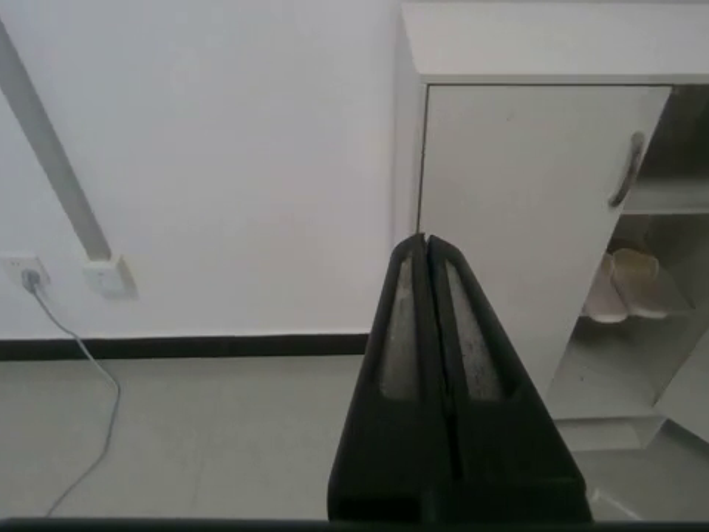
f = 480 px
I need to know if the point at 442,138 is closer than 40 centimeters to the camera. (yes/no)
no
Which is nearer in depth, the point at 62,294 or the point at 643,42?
point at 643,42
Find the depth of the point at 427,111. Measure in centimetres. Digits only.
53.7
